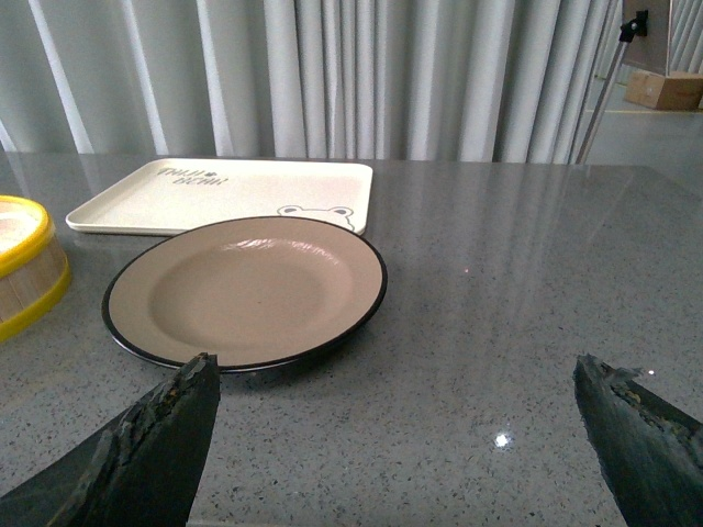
Q: Say whether the plate located at [247, 291] is less than 20 cm from the pincer tips. Answer yes or no.
A: No
